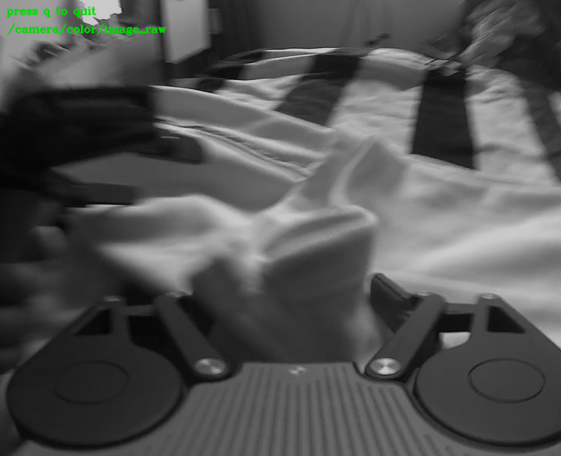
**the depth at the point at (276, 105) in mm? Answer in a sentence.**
The point at (276, 105) is at a depth of 413 mm.

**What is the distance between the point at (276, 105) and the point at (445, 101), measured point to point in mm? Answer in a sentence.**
Measured in 3D, the distance from the point at (276, 105) to the point at (445, 101) is 270 mm.

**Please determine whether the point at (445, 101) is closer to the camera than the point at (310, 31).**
yes

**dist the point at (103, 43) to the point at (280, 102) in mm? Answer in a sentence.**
In the real scene, the point at (103, 43) and the point at (280, 102) are separated by 1430 mm, point to point.

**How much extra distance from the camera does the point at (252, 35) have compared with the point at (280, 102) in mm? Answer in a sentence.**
The depth of the point at (252, 35) exceeds that of the point at (280, 102) by 1216 mm.

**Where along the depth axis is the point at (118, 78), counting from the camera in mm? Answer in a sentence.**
The camera is separated from the point at (118, 78) by 1098 mm.

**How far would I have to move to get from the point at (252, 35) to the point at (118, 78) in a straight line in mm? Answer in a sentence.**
The point at (118, 78) lies at a distance from the point at (252, 35) of about 957 mm.

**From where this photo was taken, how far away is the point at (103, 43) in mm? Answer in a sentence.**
The point at (103, 43) sits 1163 mm from the camera.

